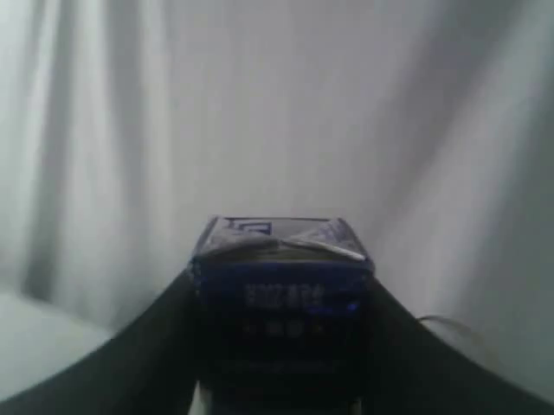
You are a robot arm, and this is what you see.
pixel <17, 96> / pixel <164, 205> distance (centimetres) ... 63.6
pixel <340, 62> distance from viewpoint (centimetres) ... 66.1
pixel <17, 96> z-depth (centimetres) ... 122.0
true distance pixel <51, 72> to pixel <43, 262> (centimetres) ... 54.3
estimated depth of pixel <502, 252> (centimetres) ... 57.8
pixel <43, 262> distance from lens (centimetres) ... 125.2
